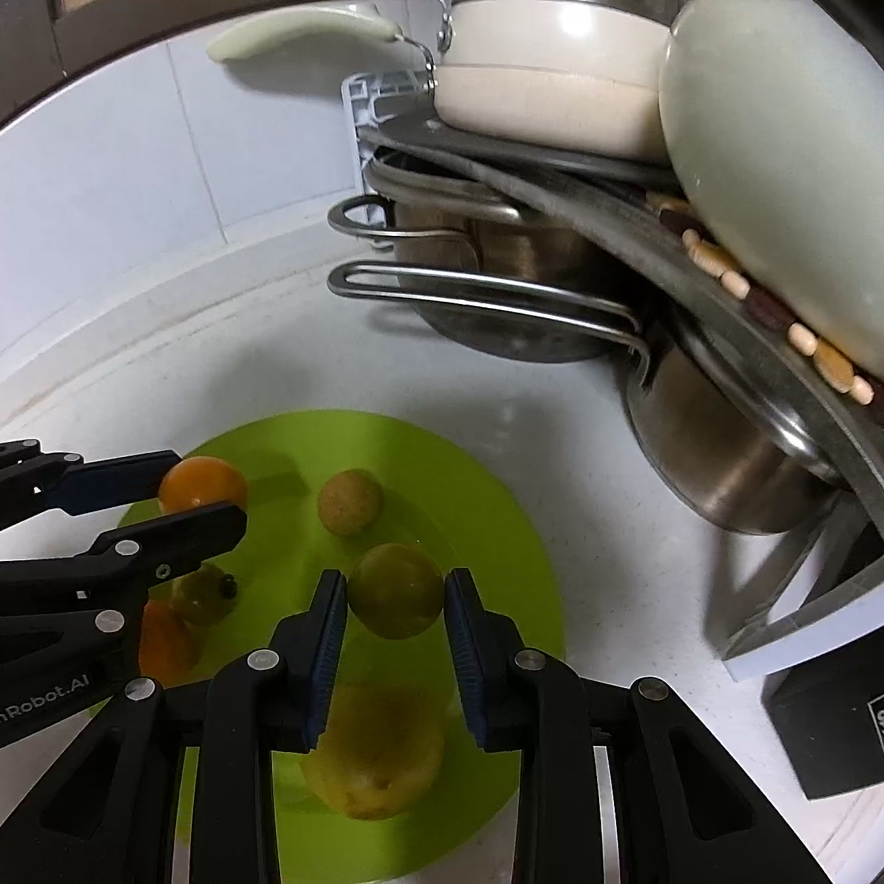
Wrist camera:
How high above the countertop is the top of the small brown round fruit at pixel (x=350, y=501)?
29 millimetres.

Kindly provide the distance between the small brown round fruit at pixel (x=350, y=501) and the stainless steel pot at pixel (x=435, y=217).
148 millimetres.

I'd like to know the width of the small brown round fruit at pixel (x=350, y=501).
28 millimetres.

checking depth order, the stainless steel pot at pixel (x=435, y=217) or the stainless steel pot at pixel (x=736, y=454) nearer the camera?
The stainless steel pot at pixel (x=736, y=454).

